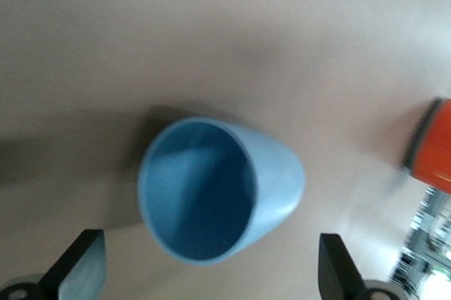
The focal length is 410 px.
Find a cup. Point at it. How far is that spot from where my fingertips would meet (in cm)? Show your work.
Where the fingertips would meet: at (212, 259), depth ~ 16.4 cm
Cup: at (213, 190), depth ~ 28.2 cm
Ahead = object depth - fingertip depth = 28.2 - 16.4 = 11.8 cm
Right of the fingertips ~ -0.6 cm
Down from the fingertips ~ -0.3 cm
Distance = sqrt(ahead**2 + right**2 + down**2) = sqrt(11.8**2 + (-0.6)**2 + (-0.3)**2) = 11.8 cm
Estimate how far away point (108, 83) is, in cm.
19.7
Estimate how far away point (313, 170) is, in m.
0.439
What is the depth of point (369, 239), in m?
0.775
